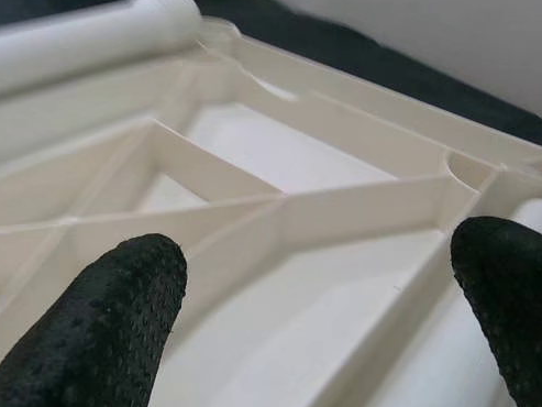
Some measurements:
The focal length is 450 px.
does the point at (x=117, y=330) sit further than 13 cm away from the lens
no

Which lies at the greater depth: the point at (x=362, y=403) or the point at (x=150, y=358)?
the point at (x=362, y=403)

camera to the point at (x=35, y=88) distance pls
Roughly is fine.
about 26 cm

